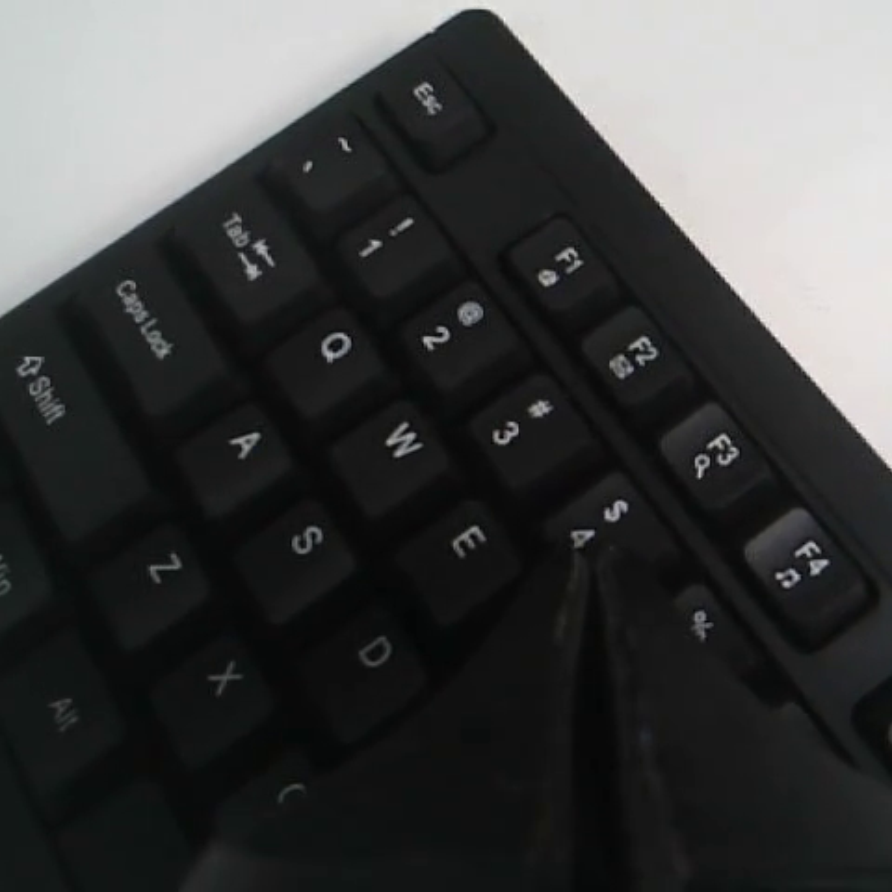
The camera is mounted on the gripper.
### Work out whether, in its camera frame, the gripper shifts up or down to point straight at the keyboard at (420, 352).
Up

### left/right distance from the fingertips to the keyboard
2.5cm to the left

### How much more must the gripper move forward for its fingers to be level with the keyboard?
3.4cm

